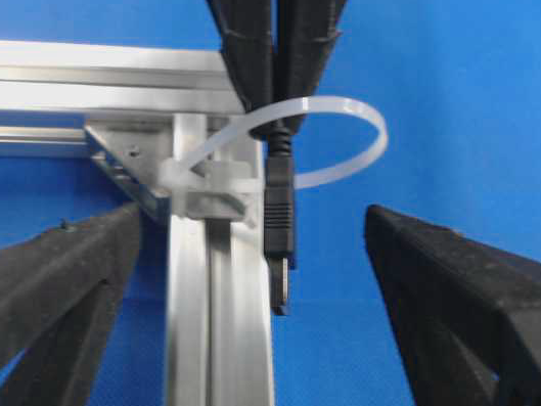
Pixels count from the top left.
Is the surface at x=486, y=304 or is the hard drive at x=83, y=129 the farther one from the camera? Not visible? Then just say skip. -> skip
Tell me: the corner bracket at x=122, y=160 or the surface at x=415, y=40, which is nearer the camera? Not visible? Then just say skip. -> corner bracket at x=122, y=160
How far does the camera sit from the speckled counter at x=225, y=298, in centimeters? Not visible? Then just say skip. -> skip
